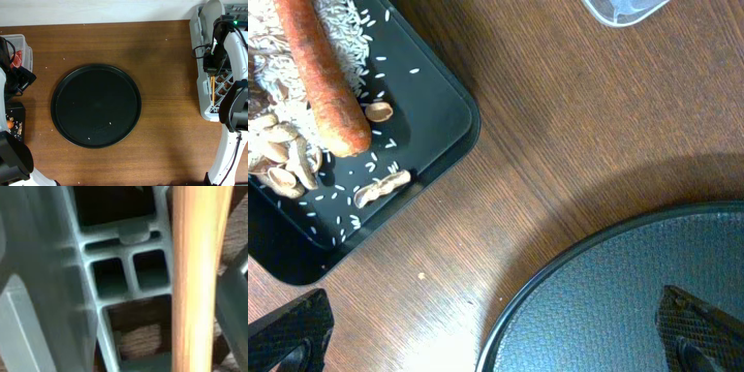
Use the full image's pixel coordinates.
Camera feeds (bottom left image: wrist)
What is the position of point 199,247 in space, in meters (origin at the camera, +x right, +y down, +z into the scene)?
(0.013, -0.005, 0.069)

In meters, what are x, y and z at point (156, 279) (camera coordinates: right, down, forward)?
(0.012, 0.000, 0.146)

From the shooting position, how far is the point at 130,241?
0.451 ft

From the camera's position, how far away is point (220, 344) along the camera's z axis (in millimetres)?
160

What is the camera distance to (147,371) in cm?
15.7

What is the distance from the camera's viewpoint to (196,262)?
7.0 cm

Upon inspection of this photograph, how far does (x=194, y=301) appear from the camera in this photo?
0.237 ft

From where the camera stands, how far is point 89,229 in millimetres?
140

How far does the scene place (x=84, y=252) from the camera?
140mm

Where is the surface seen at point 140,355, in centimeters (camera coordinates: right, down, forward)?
(0.7, 3.0, 16.2)

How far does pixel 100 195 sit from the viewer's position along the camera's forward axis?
0.467ft

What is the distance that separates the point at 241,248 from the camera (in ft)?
0.481
